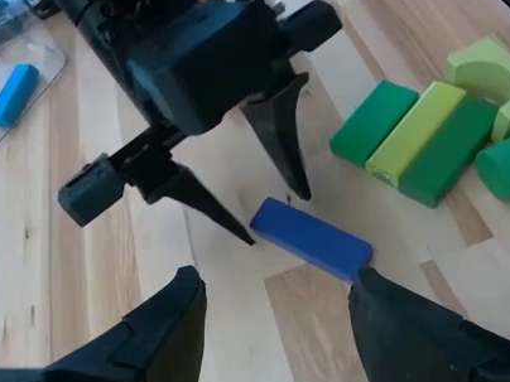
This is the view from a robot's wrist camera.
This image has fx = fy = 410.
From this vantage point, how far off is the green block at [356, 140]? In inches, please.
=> Estimated at 10.6 inches.
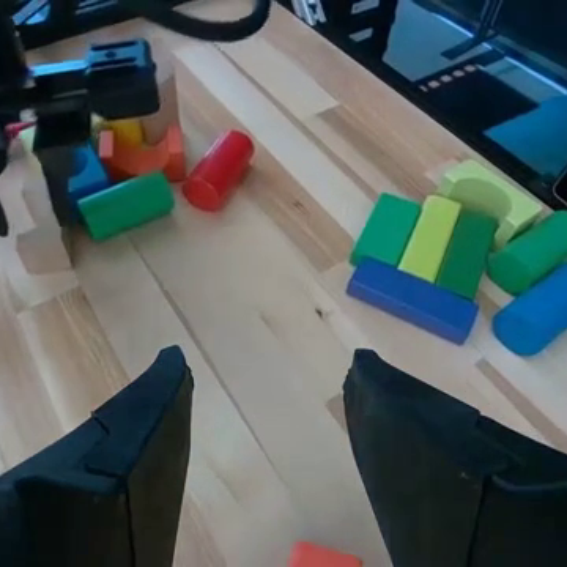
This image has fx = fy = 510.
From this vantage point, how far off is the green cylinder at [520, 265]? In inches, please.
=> Estimated at 12.1 inches.
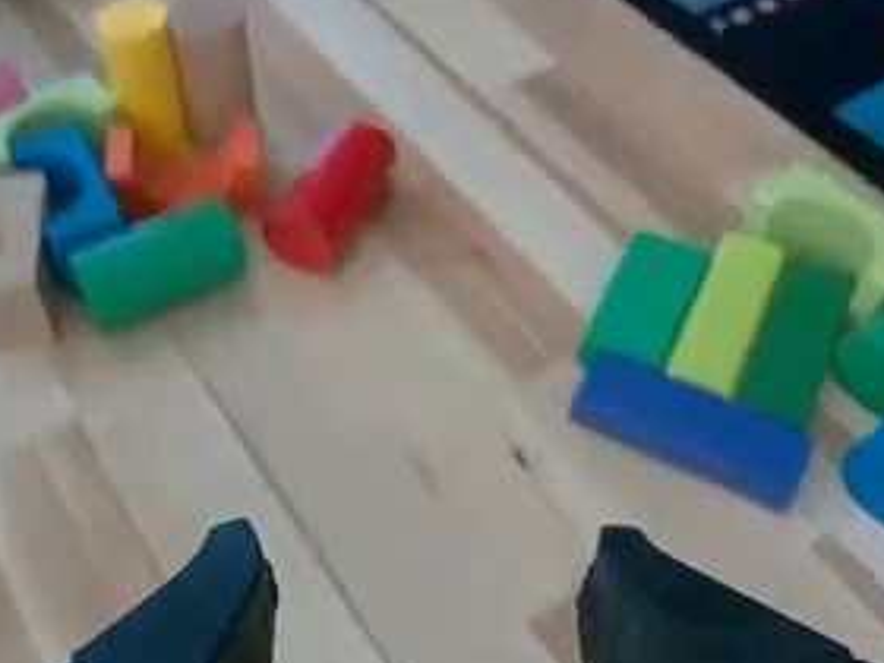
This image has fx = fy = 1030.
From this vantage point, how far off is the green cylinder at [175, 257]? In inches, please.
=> Estimated at 14.7 inches.
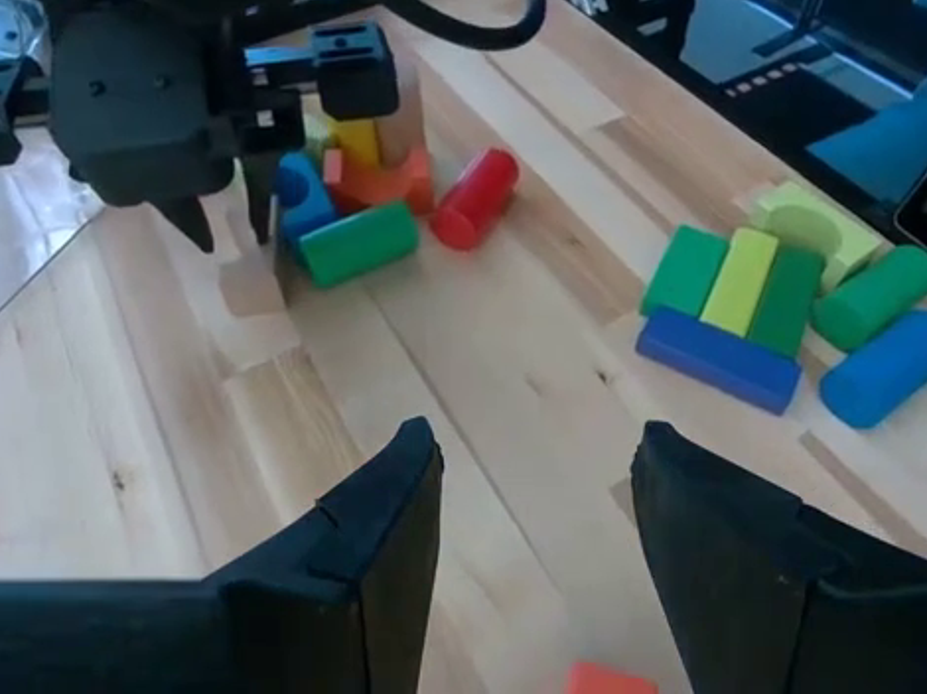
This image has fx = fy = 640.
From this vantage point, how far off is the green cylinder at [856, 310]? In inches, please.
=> Estimated at 12.1 inches.
